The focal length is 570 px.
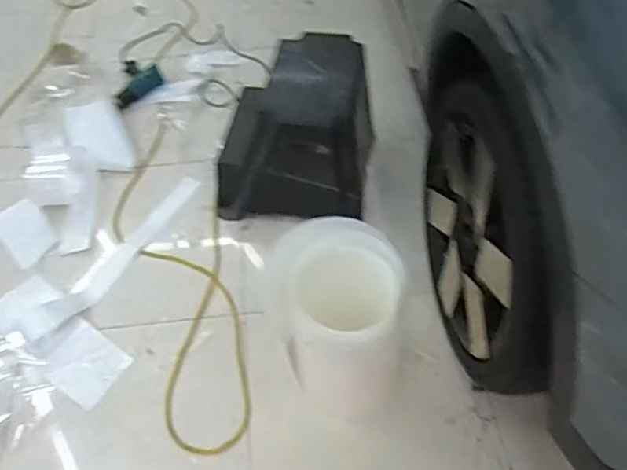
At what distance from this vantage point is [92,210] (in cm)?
168.3

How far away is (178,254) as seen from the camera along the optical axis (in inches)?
63.08

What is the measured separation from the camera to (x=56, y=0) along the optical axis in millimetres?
2323

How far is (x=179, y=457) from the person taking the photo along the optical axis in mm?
1286

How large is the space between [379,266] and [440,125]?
43.6 centimetres

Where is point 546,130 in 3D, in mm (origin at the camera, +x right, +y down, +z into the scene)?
(324, -146, 788)

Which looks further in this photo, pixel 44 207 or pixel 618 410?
pixel 44 207

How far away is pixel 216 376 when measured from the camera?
1.398 meters

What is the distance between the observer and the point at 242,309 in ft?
5.003

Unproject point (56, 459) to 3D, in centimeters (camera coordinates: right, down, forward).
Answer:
(-59.0, 51.5, 130.0)

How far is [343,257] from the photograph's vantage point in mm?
1142

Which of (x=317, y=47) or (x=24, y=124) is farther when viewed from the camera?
(x=24, y=124)

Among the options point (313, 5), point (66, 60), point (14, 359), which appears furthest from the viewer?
point (313, 5)

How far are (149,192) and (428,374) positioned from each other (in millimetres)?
968

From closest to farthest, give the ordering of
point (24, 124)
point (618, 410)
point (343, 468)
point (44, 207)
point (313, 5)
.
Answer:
point (618, 410) < point (343, 468) < point (44, 207) < point (24, 124) < point (313, 5)

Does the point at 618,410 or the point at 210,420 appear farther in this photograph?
the point at 210,420

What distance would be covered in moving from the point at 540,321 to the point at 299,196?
81.3 cm

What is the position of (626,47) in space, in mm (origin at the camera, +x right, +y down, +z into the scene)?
(428, -256, 775)

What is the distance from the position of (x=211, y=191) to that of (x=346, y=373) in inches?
27.67

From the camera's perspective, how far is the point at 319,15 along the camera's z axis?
228.9 centimetres

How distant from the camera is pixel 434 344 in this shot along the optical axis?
4.666 feet

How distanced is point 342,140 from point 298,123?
0.119m

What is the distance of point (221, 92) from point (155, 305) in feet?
2.633
